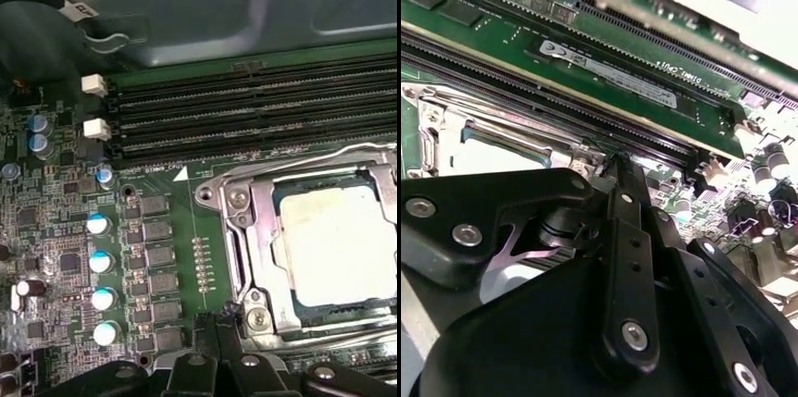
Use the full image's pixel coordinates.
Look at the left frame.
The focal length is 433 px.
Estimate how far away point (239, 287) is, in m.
0.168
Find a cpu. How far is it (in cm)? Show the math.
Pixel: (340, 246)
Edge pixels: (327, 188), (345, 304)
Size in pixels = √((345 − 327)² + (304 − 188)²) = 117 px
Actual size ≈ 4.5 cm
Depth = focal length × actual size ÷ size in pixels = 433 × 4.5 ÷ 117 = 16.7 cm
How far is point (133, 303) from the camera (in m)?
0.170
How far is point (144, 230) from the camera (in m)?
0.173
